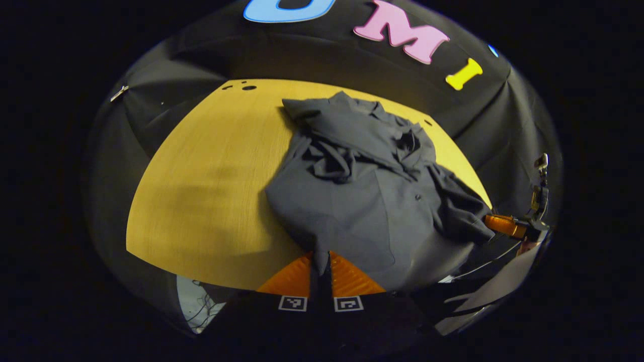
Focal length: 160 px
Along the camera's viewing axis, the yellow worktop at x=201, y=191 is 20.6 centimetres out.
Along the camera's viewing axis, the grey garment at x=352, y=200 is 23.1 centimetres out.
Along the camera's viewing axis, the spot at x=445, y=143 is 55.2 centimetres out.
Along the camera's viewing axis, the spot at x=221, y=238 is 17.4 centimetres out.
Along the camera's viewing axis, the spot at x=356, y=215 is 21.7 centimetres out.
